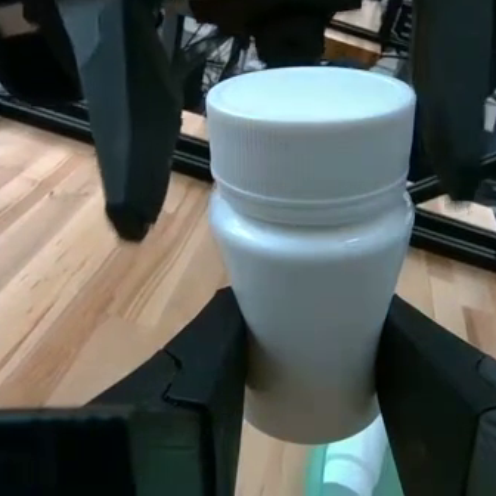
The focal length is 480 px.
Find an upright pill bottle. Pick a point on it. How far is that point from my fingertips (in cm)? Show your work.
Where the fingertips would meet: pixel (314, 318), depth ≈ 11.0 cm
Upright pill bottle: pixel (310, 231), depth ≈ 7.5 cm
Ahead = object depth − fingertip depth = 7.5 − 11.0 = -3.5 cm
Right of the fingertips ≈ -0.4 cm
Down from the fingertips ≈ -2.0 cm
Total distance = √(ahead² + right² + down²) = √((-3.5)² + (-0.4)² + (-2.0)²) = 4.1 cm
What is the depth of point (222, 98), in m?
0.077
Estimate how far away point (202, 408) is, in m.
0.060
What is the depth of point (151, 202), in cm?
9.8
